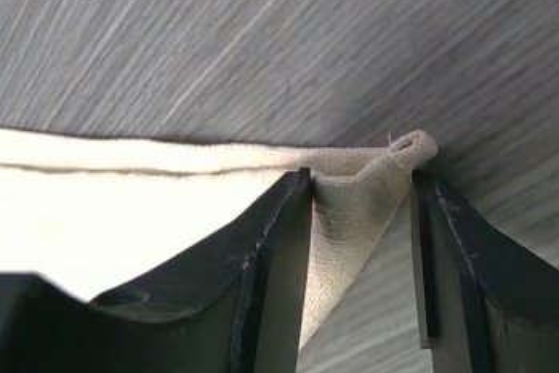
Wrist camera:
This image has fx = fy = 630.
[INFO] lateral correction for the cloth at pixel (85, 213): 10.2 cm left
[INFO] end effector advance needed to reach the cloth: 3.6 cm
